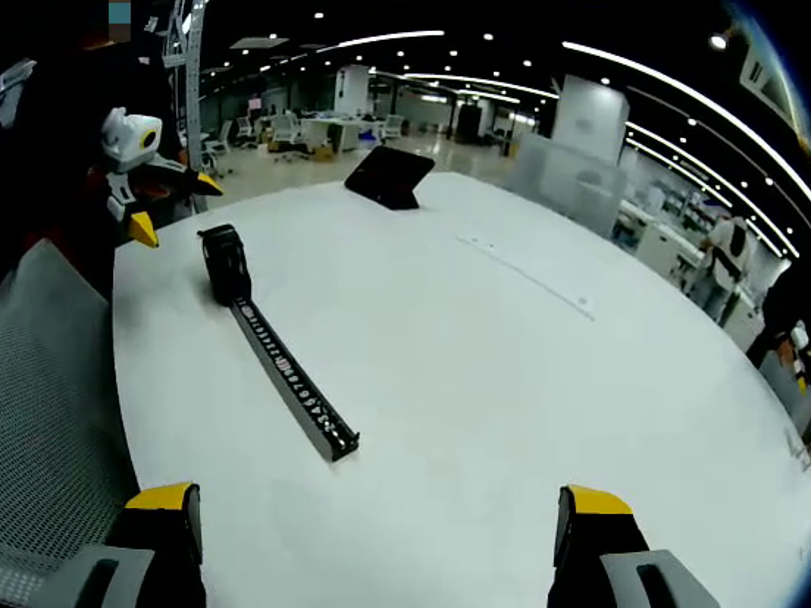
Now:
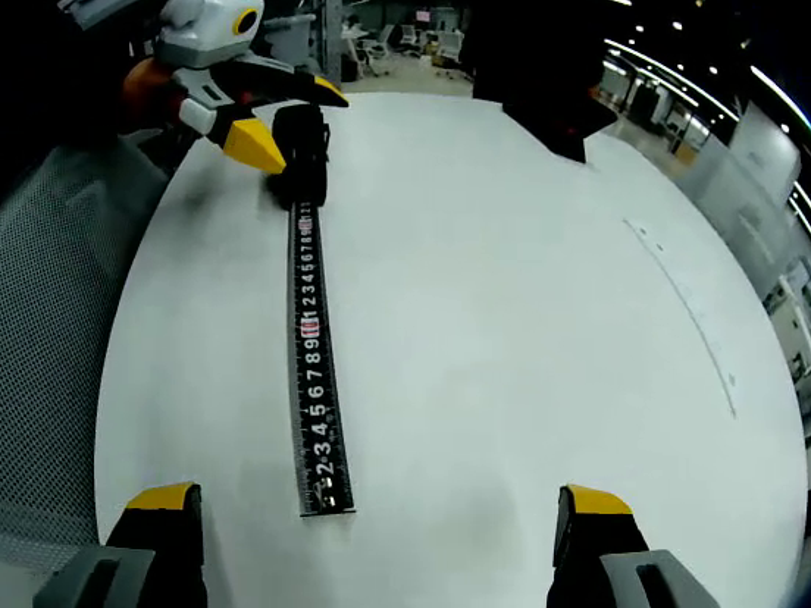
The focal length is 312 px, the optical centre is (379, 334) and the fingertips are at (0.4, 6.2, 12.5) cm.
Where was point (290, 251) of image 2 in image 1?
[245, 330]
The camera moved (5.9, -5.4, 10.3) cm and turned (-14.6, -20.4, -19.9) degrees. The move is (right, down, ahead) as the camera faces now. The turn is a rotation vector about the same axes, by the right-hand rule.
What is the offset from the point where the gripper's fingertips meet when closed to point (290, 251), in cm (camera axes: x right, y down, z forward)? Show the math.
Same point in image 1: (245, 330)
Lens distortion: too large to triangulate
Depth ≈ 21.4 cm
Right of the camera ≈ -6.5 cm
Down from the camera ≈ -6.0 cm
From the fingertips = (right, down, depth) - fingertips = (-6.5, -6.0, 21.4) - (0.4, 6.2, 12.5) = (-6.9, -12.2, 8.9) cm
Between the fingers? no
